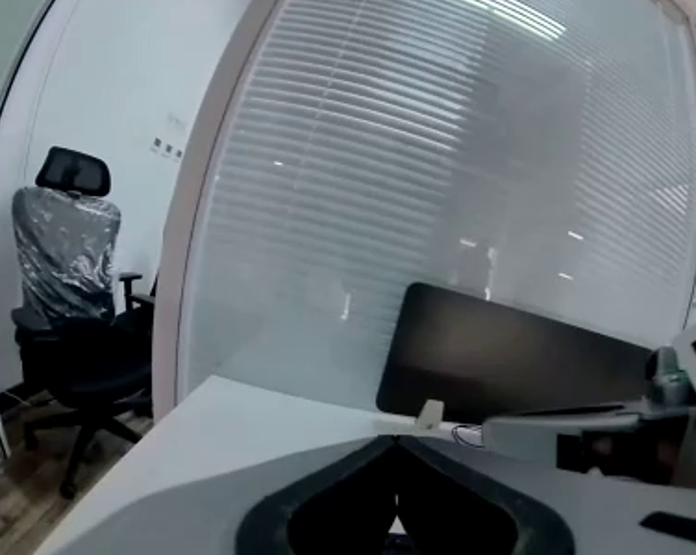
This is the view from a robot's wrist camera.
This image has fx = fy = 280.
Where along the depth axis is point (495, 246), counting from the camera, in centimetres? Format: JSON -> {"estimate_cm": 47.3}
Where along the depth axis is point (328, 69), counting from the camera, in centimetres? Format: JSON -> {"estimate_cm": 47.2}
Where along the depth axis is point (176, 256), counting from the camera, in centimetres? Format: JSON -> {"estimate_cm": 47.1}
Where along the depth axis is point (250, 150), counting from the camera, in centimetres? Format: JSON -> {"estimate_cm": 48.5}
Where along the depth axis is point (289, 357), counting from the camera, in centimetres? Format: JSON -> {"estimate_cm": 49.7}
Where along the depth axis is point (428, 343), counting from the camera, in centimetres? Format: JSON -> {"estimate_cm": 44.3}
